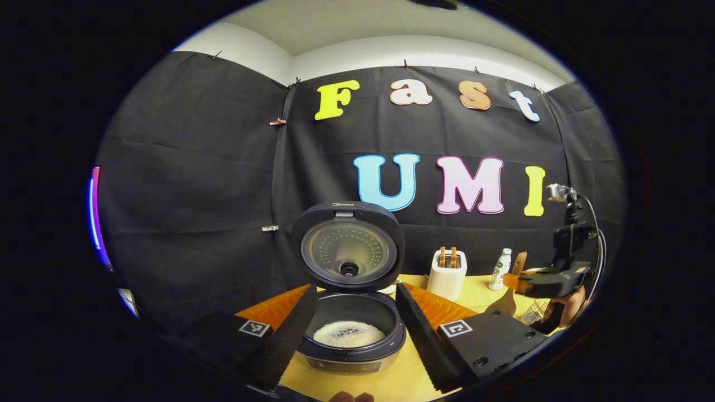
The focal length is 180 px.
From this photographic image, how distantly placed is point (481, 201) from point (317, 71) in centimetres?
145.1

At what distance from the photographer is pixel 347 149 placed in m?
0.909

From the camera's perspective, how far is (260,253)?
879mm

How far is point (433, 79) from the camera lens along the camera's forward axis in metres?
0.750

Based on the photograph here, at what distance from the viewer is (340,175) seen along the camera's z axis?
0.923 metres

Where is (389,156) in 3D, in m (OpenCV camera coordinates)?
(0.162, -0.262, 0.846)

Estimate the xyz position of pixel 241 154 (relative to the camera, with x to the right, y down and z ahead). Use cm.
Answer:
(-60.6, -28.6, 77.2)

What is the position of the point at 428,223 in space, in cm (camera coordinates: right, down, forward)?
(34.3, 11.3, 79.2)

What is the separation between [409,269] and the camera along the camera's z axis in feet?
2.664

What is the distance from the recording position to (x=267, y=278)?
2.930ft

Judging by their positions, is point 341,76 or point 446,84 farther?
point 341,76

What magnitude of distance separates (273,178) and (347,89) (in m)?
0.784

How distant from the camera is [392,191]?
843 millimetres

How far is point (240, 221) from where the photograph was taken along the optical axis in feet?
2.547

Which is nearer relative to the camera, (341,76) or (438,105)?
(438,105)

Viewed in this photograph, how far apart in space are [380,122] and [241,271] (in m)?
1.166

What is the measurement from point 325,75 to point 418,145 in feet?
2.947

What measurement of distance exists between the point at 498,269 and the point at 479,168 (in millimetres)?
536

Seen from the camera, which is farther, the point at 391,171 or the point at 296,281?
the point at 296,281

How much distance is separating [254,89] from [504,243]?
171.5 cm

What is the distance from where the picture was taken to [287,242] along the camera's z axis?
99.1 centimetres
